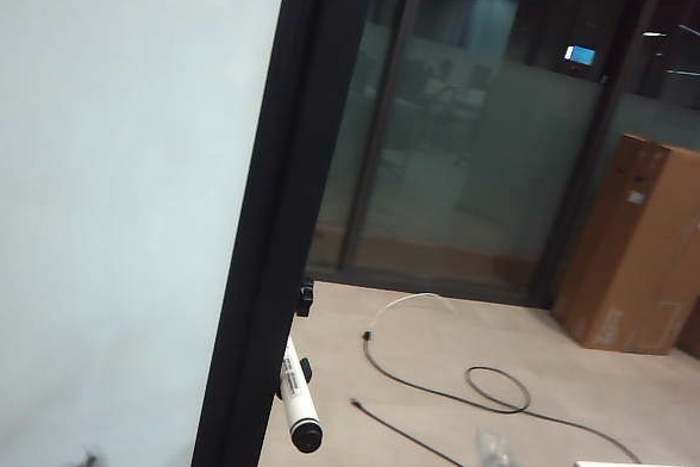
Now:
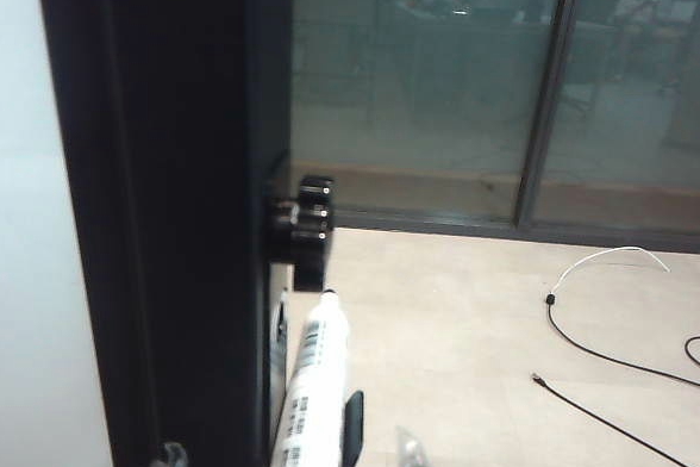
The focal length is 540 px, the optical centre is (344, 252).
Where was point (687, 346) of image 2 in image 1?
[467, 374]
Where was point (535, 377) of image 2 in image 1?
[353, 401]
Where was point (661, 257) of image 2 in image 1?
[451, 303]
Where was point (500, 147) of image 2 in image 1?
[330, 202]
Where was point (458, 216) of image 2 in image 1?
hidden
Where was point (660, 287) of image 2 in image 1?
[450, 326]
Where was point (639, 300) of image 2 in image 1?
[435, 337]
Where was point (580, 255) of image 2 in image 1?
[390, 299]
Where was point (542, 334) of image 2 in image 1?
[359, 365]
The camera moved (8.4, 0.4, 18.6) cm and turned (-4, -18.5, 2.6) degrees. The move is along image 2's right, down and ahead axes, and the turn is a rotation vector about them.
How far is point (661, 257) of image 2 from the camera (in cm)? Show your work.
Match in image 1: (451, 303)
Lens distortion: small
Without the rotation = (451, 303) rotated by (4, 18.5, -2.6) degrees = (653, 259)
Parallax in x = 653 - 661 = -8 px, too small to triangulate
Depth by eye: about 226.1 cm
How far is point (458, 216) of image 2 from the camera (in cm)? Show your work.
Match in image 1: hidden, so can't triangulate
Depth by eye: about 224.0 cm
